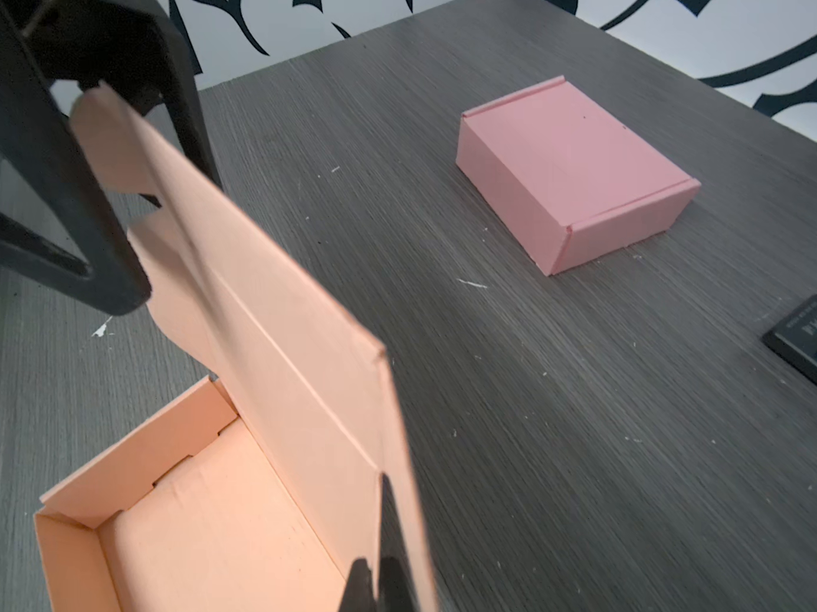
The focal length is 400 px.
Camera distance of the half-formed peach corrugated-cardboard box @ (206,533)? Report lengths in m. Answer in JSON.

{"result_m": 0.223}

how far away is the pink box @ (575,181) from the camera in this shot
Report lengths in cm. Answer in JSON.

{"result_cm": 28.4}

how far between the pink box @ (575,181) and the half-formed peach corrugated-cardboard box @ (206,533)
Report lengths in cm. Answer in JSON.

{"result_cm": 32.3}

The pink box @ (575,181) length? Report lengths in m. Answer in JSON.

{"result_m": 0.159}

